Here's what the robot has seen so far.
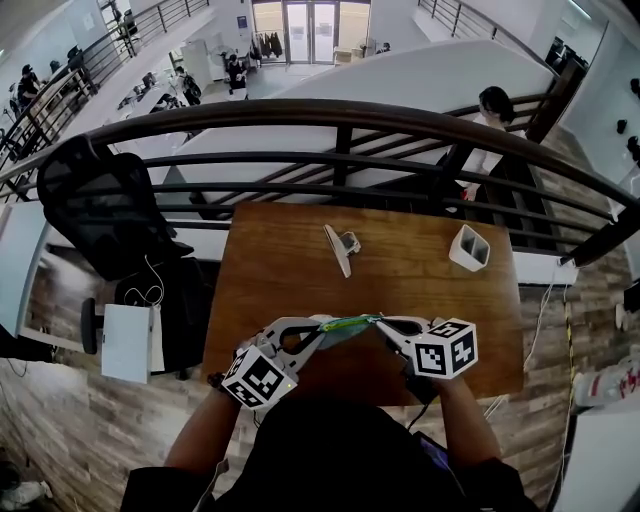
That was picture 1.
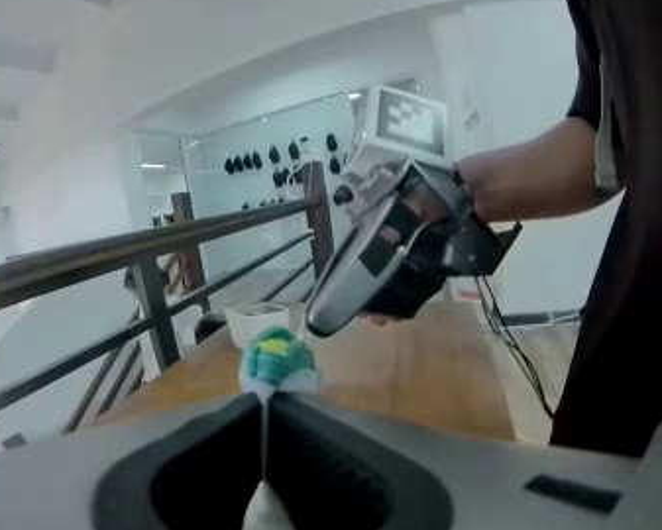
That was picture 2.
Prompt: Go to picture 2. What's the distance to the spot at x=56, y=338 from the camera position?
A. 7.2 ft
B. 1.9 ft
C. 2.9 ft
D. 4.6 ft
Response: D

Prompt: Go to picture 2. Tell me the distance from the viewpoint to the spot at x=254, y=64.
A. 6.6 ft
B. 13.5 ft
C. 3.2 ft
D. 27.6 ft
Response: A

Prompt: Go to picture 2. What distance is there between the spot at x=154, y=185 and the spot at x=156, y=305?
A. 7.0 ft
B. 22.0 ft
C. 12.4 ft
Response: C

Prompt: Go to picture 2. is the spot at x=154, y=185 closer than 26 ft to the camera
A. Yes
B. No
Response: A

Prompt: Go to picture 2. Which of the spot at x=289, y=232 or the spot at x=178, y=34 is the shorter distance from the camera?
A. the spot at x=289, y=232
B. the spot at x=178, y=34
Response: B

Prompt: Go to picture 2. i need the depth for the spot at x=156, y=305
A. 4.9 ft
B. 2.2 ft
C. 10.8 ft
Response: B

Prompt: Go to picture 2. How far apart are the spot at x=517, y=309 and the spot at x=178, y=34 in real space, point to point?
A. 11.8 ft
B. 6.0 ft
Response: A

